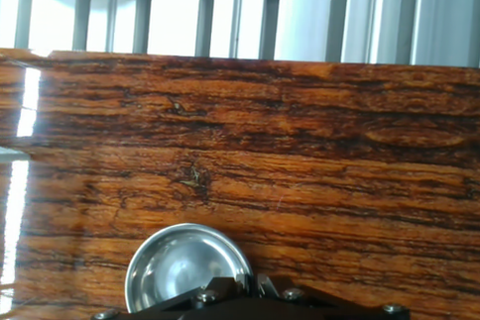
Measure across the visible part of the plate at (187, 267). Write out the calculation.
Actual size ≈ 6.5 cm
Edge pixels: (126, 274), (239, 249)
Size in pixels = √((239 - 126)² + (274 - 249)²) = 116 px
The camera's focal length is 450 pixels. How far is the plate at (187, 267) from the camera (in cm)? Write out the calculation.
Depth = focal length · actual size / size in pixels = 450 · 6.5 / 116 = 25.2 cm
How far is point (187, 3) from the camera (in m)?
0.279
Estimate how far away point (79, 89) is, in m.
0.287
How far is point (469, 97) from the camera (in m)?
0.256
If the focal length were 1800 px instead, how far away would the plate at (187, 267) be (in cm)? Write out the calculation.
Depth = focal length · actual size / size in pixels = 1800 · 6.5 / 116 = 100.9 cm
